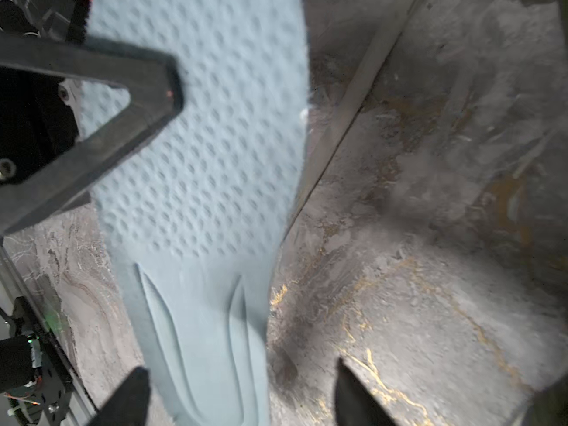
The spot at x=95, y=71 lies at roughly 80 millimeters from the camera.
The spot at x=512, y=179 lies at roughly 150 millimeters from the camera.
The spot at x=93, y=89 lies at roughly 87 millimeters from the camera.
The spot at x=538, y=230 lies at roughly 145 millimeters from the camera.
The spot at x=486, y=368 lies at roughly 151 millimeters from the camera.
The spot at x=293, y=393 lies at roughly 193 millimeters from the camera.
